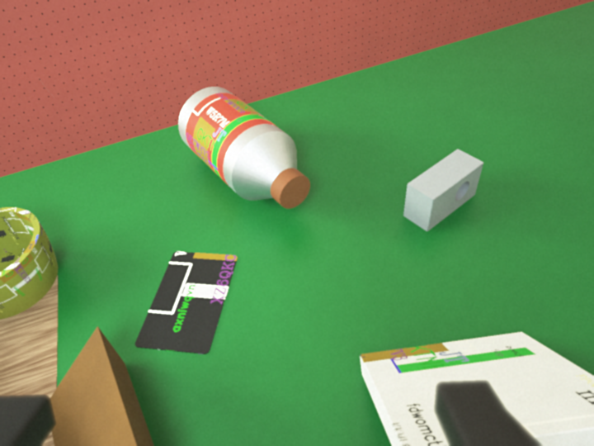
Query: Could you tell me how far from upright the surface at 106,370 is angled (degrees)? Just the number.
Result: 48
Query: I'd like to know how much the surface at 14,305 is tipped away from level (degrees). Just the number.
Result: 79
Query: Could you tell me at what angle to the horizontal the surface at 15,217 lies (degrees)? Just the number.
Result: 88
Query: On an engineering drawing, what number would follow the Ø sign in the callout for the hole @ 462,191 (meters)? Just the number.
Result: 0.018
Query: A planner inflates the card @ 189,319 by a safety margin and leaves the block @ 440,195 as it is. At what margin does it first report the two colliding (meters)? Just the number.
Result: 0.141
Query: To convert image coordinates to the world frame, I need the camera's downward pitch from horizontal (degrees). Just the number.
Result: 46
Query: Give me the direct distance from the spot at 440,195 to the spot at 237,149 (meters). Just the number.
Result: 0.162
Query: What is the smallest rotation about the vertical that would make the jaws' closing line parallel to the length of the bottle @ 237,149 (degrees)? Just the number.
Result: 55
